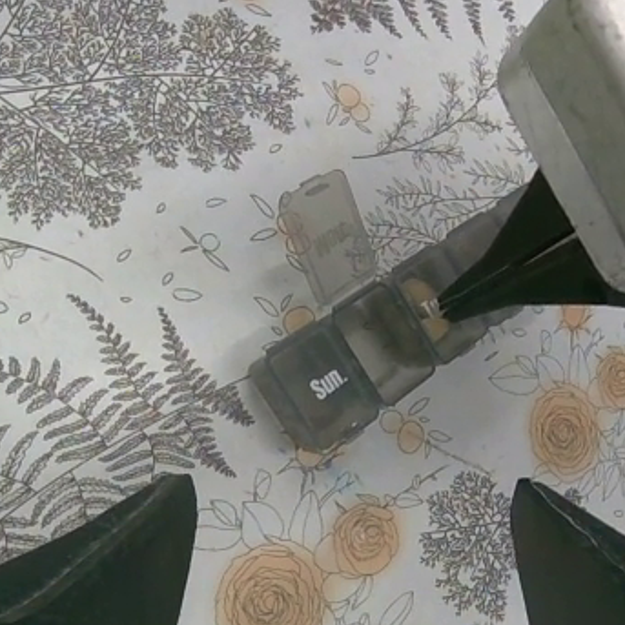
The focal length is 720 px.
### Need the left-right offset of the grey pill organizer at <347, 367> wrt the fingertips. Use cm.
left: 0.3

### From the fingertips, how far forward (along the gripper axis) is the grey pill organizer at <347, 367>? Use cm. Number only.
8.3

